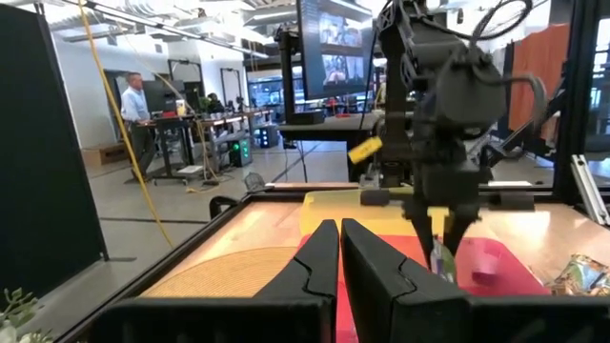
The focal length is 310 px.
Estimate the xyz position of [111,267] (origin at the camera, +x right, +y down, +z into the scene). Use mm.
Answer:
(-1512, 711, 2353)

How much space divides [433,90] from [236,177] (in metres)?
4.417

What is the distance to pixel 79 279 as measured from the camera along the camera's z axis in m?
2.217

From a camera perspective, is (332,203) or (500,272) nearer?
(500,272)

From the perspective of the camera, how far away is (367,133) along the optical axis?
1.179 m

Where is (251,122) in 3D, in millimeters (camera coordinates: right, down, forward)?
(-979, -911, 5367)

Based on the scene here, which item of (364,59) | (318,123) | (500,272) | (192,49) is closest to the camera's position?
(500,272)

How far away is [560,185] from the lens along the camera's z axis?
2.163 ft

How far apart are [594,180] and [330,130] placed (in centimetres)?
85.1

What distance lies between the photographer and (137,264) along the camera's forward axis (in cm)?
236.9

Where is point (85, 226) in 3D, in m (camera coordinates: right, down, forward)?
(-1.722, 0.398, 2.368)

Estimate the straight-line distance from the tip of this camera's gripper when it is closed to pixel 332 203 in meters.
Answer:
0.509

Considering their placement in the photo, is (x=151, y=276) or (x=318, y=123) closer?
(x=151, y=276)

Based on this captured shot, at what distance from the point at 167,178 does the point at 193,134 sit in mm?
805

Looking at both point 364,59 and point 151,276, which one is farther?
point 364,59

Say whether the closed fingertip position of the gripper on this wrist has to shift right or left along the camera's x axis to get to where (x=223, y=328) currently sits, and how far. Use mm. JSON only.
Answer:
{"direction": "left", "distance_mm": 20}

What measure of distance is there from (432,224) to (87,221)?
277.5 cm

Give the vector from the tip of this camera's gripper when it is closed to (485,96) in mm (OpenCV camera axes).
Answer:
(150, -89, 166)

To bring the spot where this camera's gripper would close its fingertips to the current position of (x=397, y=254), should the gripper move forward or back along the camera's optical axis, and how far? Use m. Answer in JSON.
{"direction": "back", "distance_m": 0.033}

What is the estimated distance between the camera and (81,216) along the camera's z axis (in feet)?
7.646

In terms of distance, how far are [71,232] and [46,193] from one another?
1.179 ft

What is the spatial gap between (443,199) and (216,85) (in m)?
5.569

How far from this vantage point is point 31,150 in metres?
1.970

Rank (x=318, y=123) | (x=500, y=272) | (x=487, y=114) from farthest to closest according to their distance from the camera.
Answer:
(x=318, y=123)
(x=500, y=272)
(x=487, y=114)

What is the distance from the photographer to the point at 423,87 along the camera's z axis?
343 mm

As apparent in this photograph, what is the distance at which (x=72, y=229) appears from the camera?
2.258 metres

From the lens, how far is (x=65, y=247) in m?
2.199
